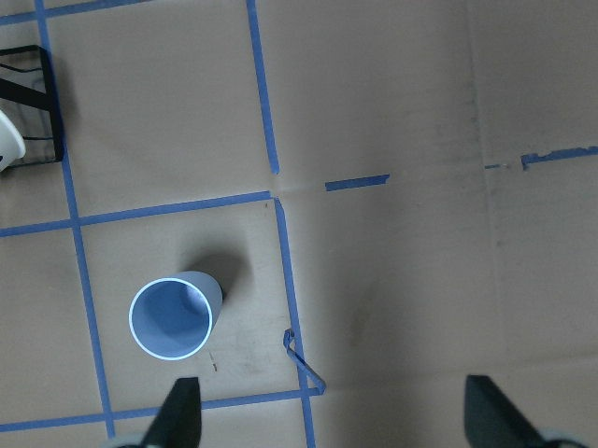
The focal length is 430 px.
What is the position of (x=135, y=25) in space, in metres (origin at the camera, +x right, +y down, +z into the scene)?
(-0.190, -0.224, 0.487)

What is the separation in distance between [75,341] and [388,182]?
41.6 cm

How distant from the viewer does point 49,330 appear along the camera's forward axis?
517mm

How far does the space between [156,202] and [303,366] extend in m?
0.258

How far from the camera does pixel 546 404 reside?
50.8 centimetres

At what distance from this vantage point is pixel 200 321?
0.501m

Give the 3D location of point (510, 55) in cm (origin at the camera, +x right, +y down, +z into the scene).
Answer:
(23.0, -18.7, 47.9)

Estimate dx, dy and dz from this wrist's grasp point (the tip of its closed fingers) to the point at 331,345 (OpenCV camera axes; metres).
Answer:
(0.021, 0.086, 0.349)

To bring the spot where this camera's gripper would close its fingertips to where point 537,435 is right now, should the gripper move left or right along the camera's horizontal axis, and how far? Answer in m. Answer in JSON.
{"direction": "right", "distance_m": 0.049}

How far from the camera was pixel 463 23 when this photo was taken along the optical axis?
0.477 m

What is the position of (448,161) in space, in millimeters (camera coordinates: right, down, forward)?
(165, -70, 489)

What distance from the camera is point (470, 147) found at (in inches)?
19.20

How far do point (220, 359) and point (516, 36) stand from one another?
19.71 inches

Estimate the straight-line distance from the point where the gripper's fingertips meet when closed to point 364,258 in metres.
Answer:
0.346

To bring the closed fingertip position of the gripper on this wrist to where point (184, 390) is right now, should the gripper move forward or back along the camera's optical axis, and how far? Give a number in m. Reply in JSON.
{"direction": "back", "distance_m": 0.028}

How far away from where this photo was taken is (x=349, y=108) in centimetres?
48.8

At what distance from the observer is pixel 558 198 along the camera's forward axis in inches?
19.25

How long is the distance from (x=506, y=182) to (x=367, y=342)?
0.243 m

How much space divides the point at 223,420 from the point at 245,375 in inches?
2.45

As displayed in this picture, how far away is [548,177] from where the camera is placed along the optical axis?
19.20 inches

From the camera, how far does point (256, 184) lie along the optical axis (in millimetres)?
498

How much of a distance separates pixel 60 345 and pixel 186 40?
1.279 ft
